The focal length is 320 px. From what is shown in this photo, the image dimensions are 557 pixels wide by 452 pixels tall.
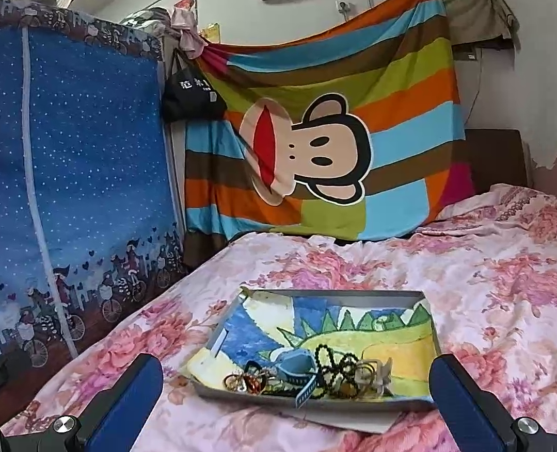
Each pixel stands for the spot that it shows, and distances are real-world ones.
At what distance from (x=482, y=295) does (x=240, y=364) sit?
0.523 metres

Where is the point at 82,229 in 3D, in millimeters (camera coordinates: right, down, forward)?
(-701, -10, 981)

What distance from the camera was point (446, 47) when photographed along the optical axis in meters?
1.411

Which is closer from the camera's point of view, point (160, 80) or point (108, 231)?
point (108, 231)

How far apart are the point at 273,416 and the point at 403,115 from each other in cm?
156.0

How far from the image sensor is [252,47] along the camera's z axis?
1657 mm

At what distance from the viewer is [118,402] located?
0.241 ft

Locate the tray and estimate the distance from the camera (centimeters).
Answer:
(399, 405), 31.9 centimeters

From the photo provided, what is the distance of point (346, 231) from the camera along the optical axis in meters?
1.336

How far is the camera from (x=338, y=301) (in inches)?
22.49

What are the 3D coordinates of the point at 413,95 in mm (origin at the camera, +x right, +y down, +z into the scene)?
(704, -721, 1486)

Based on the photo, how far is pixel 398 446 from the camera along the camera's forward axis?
0.259m

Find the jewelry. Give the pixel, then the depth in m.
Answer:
(316, 377), 0.366 m

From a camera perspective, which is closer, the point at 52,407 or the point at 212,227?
the point at 52,407

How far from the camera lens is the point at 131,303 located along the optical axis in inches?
46.50

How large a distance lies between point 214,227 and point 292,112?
785 mm

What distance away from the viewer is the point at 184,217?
1.634 meters

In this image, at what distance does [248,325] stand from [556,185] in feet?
5.495

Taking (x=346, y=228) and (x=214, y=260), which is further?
(x=346, y=228)
